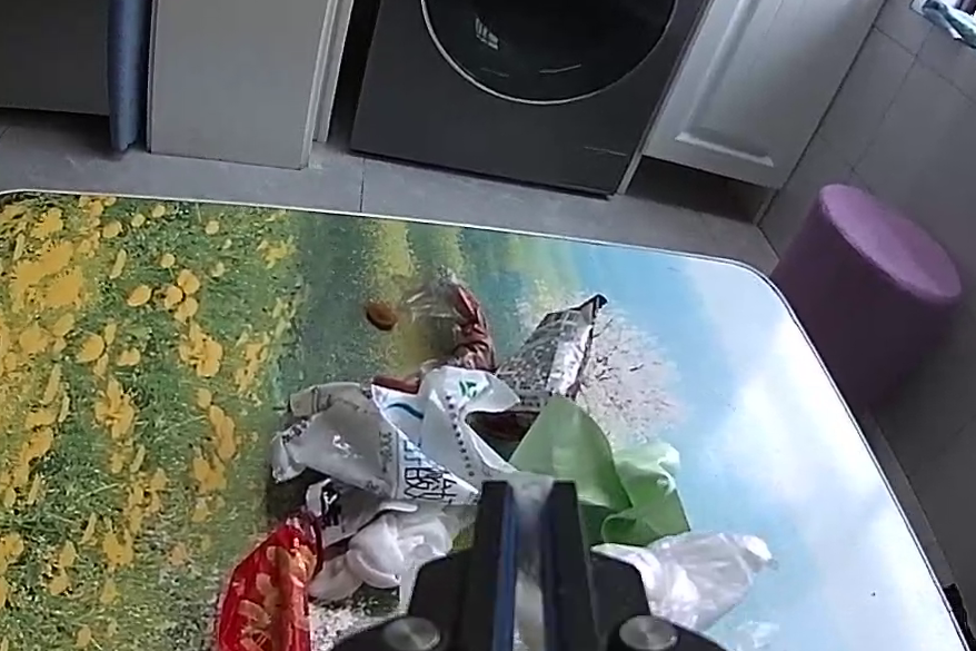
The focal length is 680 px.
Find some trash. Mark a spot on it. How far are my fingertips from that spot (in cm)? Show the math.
Where the fingertips would meet: pixel (528, 500), depth ~ 13.1 cm
Trash: pixel (628, 497), depth ~ 27.7 cm
Forward = object depth - fingertip depth = 27.7 - 13.1 = 14.6 cm
Right of the fingertips ~ 4.2 cm
Down from the fingertips ~ 3.9 cm
Total distance = sqrt(forward**2 + right**2 + down**2) = sqrt(14.6**2 + 4.2**2 + 3.9**2) = 15.7 cm
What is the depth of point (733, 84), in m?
1.380
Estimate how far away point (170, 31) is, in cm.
99.5
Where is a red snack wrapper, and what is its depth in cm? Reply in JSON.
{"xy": [264, 609], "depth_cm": 21.9}
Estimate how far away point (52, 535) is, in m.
0.217
